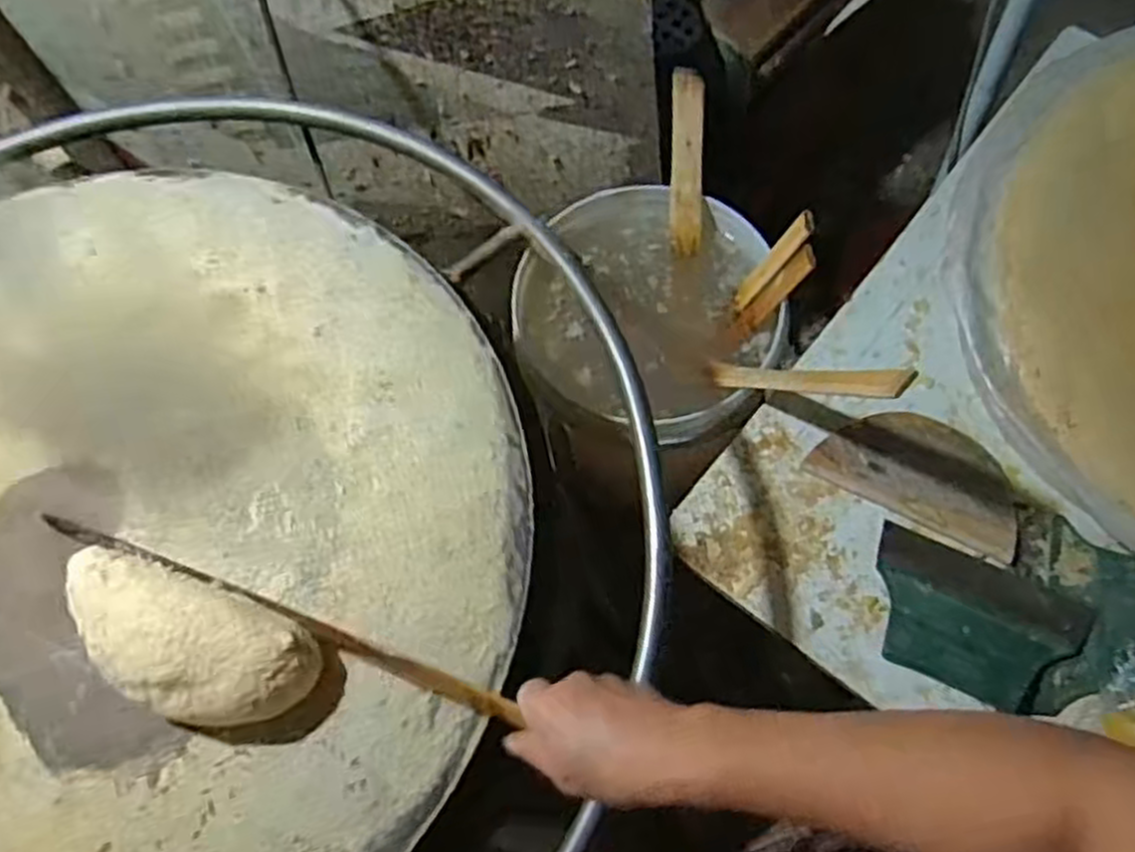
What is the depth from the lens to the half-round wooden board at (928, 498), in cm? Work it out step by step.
Edges: (810, 451), (1017, 555)
Actual size parallel to the image plane ≈ 22.5 cm
Size in pixels = √((1017 − 810)² + (555 − 451)²) = 232 px
Focal length ≈ 800 px
Distance = focal length × actual size ÷ size in pixels = 800 × 22.5 ÷ 232 = 77.6 cm
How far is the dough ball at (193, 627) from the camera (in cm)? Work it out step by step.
Edges: (64, 587), (319, 683)
Actual size parallel to the image plane ≈ 17.4 cm
Size in pixels = √((319 − 64)² + (683 − 587)²) = 272 px
Distance = focal length × actual size ÷ size in pixels = 800 × 17.4 ÷ 272 = 51.2 cm
